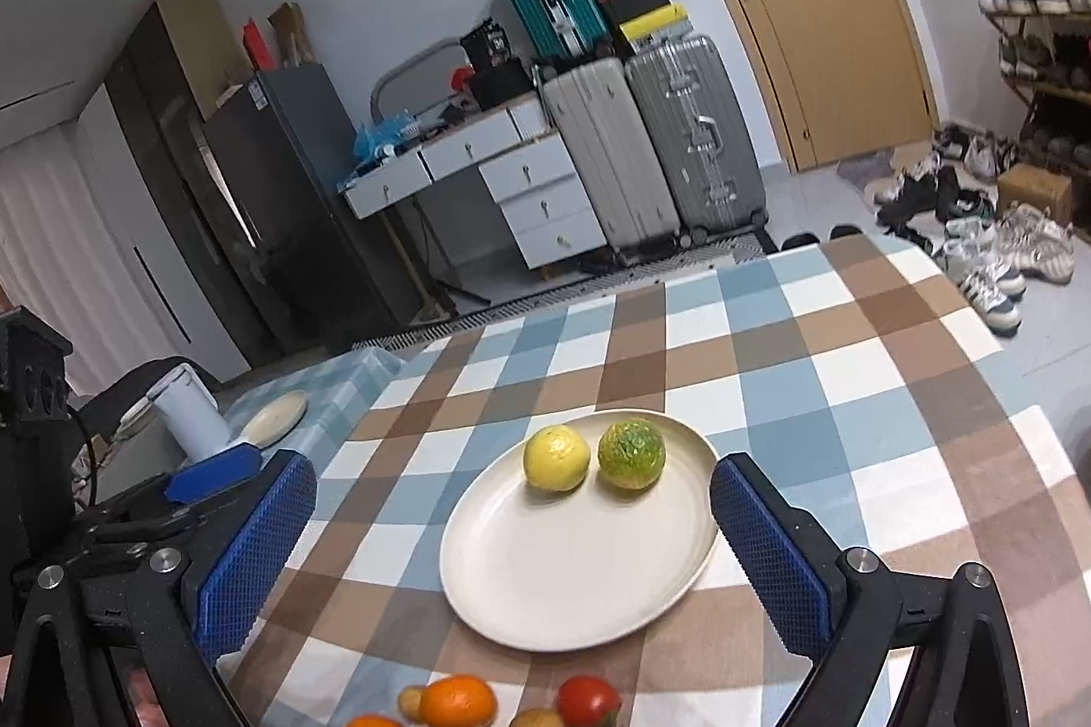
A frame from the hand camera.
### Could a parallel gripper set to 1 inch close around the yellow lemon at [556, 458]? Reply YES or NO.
NO

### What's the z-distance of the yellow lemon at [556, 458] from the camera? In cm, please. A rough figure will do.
roughly 33 centimeters

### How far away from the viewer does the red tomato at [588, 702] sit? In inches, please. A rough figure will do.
roughly 7 inches

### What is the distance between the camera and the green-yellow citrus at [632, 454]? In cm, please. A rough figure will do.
roughly 30 centimeters

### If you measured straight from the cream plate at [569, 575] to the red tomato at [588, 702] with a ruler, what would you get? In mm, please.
roughly 104 millimeters

